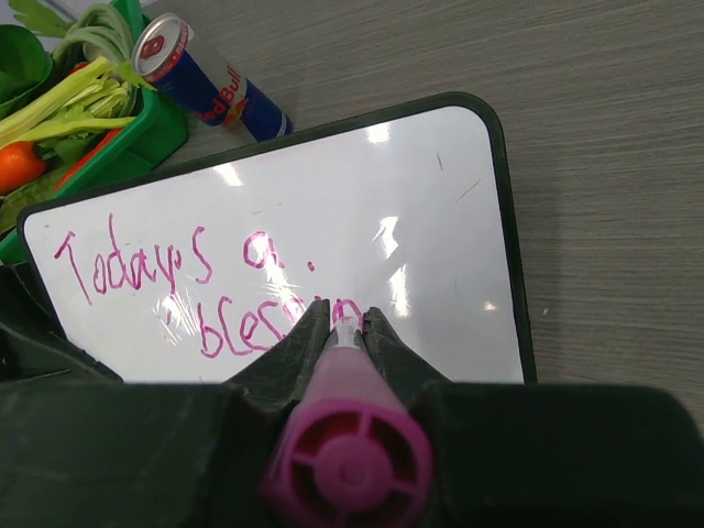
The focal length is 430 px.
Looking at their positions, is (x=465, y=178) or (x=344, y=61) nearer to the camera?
(x=465, y=178)

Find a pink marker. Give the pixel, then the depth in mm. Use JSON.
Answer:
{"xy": [347, 440], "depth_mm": 50}

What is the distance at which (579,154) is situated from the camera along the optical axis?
27.5 cm

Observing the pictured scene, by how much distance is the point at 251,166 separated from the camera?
211 mm

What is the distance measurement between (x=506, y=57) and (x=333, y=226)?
21.4cm

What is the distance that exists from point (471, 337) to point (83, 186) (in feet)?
1.508

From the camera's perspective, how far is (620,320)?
0.240m

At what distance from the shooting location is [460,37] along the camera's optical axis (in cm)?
34.2

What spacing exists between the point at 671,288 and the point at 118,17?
22.01 inches

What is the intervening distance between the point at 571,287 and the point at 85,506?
0.272 m

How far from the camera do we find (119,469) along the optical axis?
30mm

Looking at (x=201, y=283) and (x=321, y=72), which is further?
(x=321, y=72)

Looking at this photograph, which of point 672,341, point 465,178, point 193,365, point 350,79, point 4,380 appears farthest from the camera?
point 350,79

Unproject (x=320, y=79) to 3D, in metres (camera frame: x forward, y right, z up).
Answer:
(0.406, -0.031, 0.174)

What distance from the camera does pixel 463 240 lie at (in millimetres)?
190

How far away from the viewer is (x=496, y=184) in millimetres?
179

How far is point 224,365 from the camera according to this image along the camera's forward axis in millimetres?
254

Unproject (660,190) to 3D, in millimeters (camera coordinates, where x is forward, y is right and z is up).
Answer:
(247, 178, 42)
